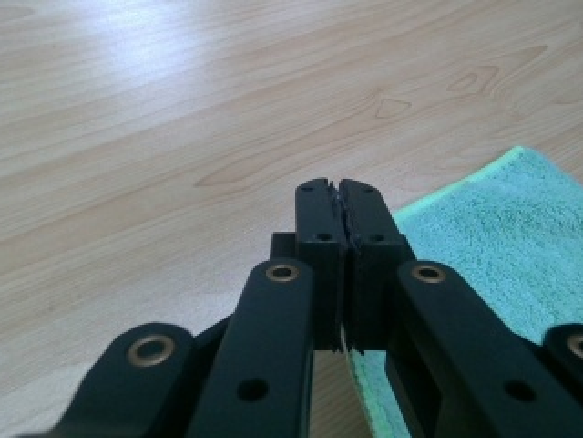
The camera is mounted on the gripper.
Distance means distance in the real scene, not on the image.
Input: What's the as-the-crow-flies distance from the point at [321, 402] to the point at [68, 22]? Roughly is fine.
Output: 27cm.
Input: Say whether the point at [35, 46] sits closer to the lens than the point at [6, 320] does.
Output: No.
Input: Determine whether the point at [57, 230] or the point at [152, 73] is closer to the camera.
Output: The point at [57, 230].
